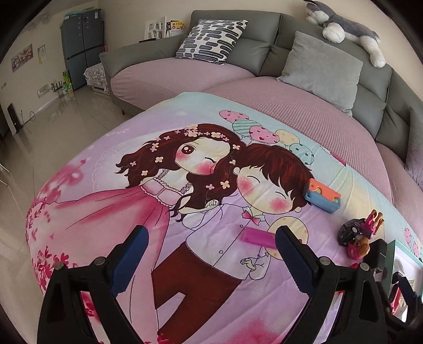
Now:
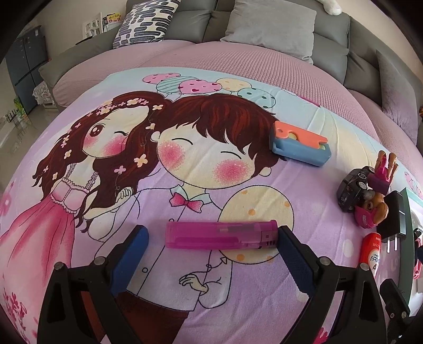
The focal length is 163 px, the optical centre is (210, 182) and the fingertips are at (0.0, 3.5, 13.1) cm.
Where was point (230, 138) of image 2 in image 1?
[281, 183]
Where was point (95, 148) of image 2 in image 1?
[188, 164]
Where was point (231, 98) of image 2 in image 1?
[285, 152]
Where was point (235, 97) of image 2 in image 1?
[288, 152]
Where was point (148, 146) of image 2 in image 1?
[230, 176]
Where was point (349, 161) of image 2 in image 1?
[354, 213]
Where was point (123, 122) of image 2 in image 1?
[211, 151]
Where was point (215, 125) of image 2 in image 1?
[273, 172]
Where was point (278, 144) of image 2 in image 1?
[308, 194]
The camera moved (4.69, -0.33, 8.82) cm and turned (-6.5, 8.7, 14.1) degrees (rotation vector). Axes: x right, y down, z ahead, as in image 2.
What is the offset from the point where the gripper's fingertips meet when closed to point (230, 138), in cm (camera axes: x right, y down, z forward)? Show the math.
Match in image 1: (281, 183)
Lens distortion: too large to triangulate
Depth by eye: about 15.3 cm
Right of the camera = (x - centre x) * depth / focal length = (230 - 210) * 15.3 / 163 = 1.9 cm
Down from the camera = (y - centre y) * depth / focal length = (138 - 182) * 15.3 / 163 = -4.1 cm
Offset = (right, down, depth) - fingertips = (1.9, -4.1, 15.3) - (0.0, 3.5, 13.1) = (1.9, -7.6, 2.2) cm
Between the fingers? no
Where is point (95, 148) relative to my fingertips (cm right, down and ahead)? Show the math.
Match in image 1: (188, 164)
Lens distortion: too large to triangulate
Depth by eye: about 14.2 cm
Right of the camera: about -12.5 cm
Down from the camera: about -3.7 cm
Offset = (right, down, depth) - fingertips = (-12.5, -3.7, 14.2) - (0.0, 3.5, 13.1) = (-12.5, -7.2, 1.1) cm
Between the fingers? no
